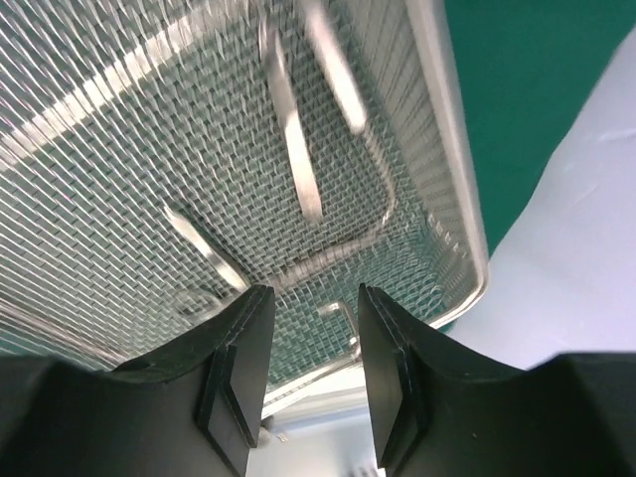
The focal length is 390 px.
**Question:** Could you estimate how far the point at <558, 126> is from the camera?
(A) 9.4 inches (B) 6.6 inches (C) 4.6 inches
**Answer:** A

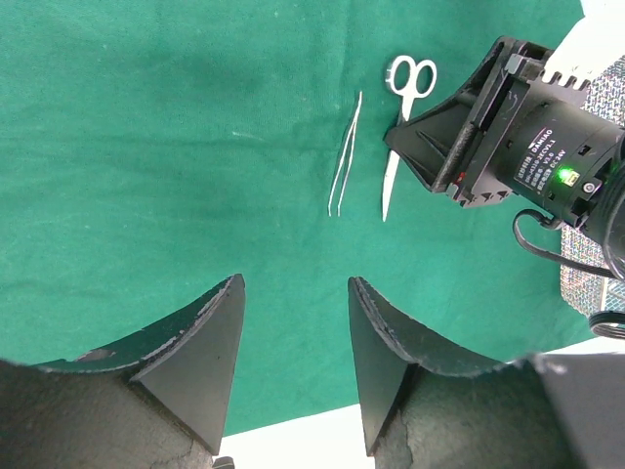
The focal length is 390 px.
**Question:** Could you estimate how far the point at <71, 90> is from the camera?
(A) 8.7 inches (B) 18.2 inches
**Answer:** A

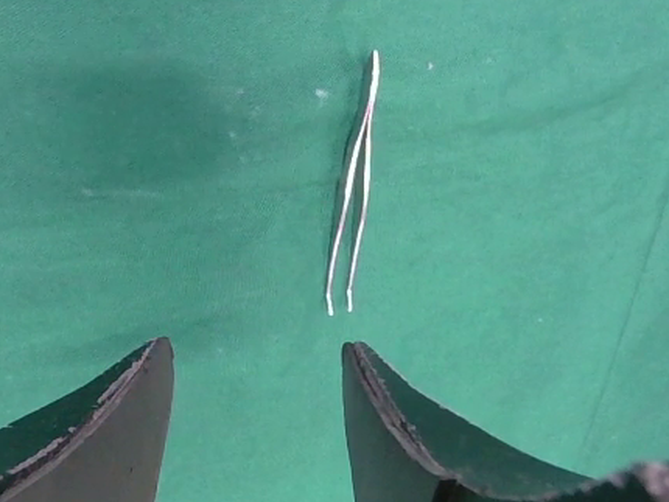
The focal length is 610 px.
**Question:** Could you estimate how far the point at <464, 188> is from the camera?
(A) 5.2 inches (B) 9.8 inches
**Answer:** B

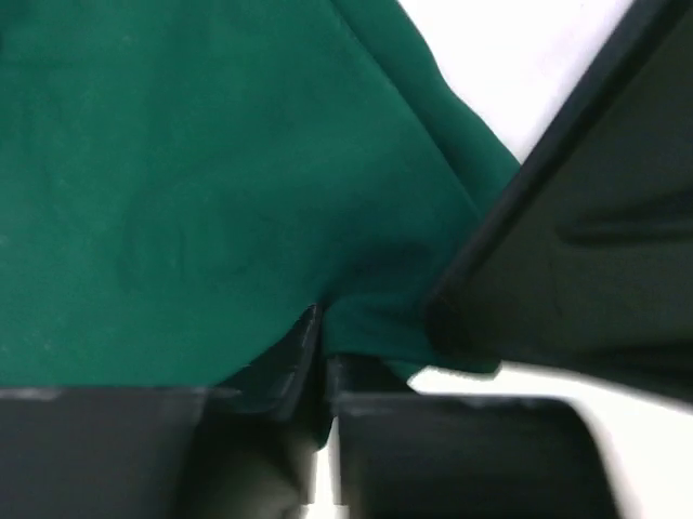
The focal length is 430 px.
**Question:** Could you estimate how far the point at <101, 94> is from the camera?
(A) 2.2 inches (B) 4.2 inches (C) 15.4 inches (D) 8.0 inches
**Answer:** D

